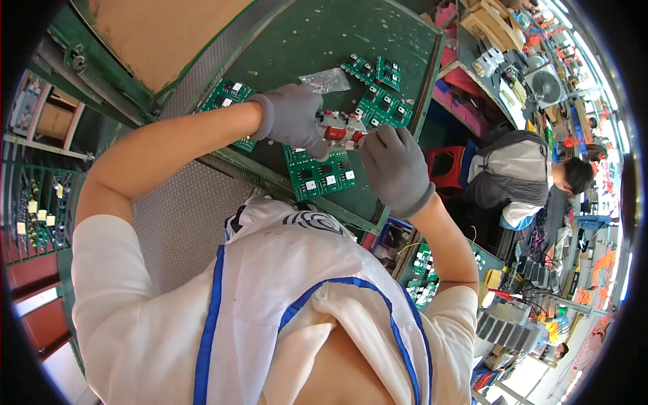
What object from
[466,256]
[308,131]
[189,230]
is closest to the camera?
[308,131]

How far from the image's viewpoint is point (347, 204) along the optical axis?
0.47 metres

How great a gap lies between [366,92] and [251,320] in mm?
509

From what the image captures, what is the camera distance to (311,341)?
0.13 m

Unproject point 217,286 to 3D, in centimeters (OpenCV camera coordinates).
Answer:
(-8.9, 7.7, 16.1)

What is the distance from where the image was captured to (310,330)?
143 mm

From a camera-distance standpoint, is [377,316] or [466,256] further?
[466,256]

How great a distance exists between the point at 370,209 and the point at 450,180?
1.01 m

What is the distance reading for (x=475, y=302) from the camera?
0.24 metres

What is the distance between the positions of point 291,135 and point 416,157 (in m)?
0.15

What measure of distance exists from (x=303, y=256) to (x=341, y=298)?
2.36 inches

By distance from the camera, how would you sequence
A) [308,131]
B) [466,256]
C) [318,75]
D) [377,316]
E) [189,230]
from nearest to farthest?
[377,316], [308,131], [466,256], [318,75], [189,230]

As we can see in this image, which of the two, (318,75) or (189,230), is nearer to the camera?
(318,75)

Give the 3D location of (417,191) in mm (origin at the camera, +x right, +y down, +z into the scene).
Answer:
(125, -11, 240)

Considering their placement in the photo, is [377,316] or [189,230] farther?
[189,230]

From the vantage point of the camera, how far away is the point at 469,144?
102.7cm

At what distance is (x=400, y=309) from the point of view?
7.70 inches

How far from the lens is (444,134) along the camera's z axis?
1.56 metres

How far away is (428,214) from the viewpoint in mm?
258

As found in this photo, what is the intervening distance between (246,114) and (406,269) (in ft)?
2.32

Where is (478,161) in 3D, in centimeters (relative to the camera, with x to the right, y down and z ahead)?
(93.5, -22.7, 93.7)

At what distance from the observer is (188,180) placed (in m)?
1.21

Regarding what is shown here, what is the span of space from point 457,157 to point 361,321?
1.33 m
